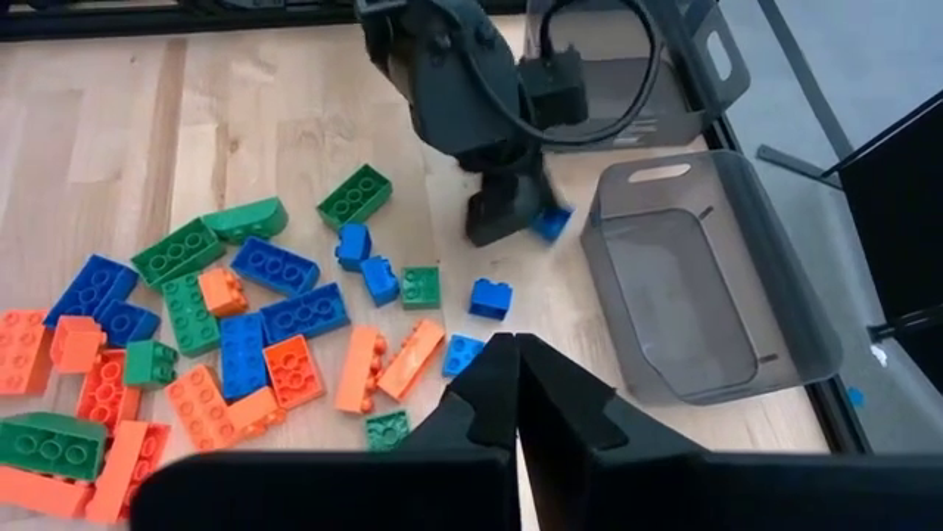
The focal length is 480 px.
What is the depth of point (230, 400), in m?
0.358
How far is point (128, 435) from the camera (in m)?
0.333
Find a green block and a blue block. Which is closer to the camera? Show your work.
Green block: pixel (50, 441), depth ≈ 31.9 cm
Blue block: pixel (267, 264), depth ≈ 39.3 cm
Depths: 31.9 < 39.3
Closer: green block
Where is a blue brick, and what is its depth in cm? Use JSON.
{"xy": [106, 279], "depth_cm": 37.9}
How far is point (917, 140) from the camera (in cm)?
130.3
